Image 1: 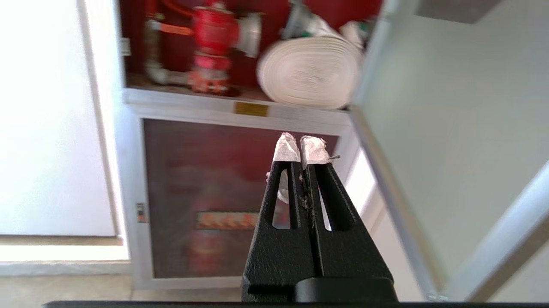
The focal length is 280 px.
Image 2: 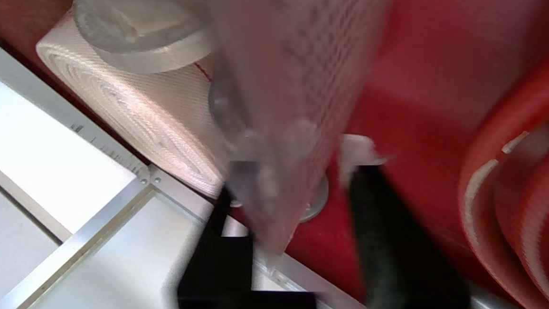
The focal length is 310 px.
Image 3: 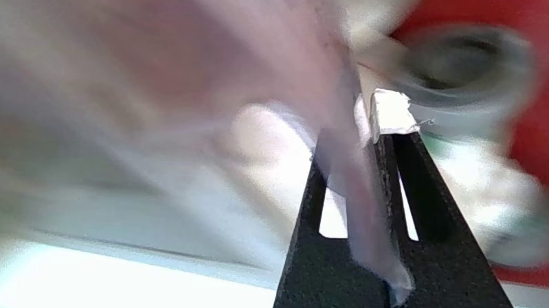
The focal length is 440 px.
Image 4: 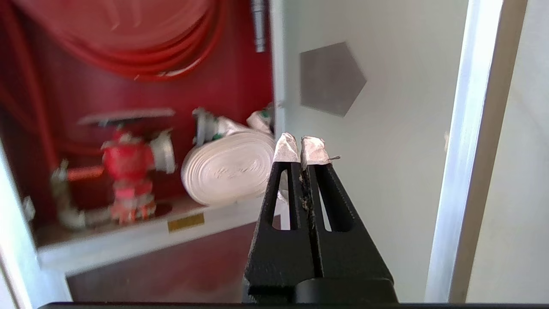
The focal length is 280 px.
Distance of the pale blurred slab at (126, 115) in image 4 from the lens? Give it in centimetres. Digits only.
61.5
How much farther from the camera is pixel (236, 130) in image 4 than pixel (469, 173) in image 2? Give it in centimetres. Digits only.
60.3
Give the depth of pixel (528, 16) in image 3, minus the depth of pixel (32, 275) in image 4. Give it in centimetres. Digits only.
-27.7
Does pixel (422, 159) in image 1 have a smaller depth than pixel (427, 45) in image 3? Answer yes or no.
no
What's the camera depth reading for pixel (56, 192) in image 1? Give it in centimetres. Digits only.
105.2
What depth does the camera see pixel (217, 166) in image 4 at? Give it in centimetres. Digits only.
75.2
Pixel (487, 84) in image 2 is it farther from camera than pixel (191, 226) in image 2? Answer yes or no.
no
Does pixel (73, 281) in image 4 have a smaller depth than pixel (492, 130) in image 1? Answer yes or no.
no
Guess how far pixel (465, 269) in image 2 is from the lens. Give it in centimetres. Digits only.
35.9
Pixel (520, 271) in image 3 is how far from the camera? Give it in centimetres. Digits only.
43.8
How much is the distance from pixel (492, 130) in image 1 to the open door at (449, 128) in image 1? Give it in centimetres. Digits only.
6.9
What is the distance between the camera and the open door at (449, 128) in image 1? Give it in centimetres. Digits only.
37.2
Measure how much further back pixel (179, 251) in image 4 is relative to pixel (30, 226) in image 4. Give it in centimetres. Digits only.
15.0
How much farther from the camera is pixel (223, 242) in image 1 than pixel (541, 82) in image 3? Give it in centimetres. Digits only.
64.1
